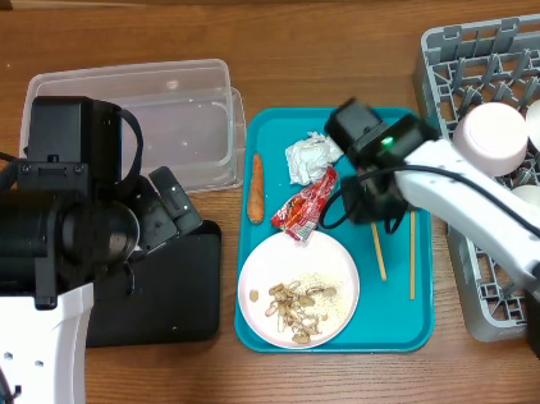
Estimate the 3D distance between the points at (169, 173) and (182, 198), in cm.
2.9
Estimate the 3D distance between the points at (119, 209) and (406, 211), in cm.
39.2
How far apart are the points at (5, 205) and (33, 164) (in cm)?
6.5
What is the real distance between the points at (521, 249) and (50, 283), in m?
0.35
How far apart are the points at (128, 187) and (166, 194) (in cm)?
3.7
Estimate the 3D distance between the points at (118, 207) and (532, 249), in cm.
34.2
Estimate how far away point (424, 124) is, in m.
0.60
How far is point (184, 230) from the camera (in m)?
0.56
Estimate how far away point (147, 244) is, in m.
0.53
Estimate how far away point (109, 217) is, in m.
0.41
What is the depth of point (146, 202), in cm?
53.2
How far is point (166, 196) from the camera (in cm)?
55.5
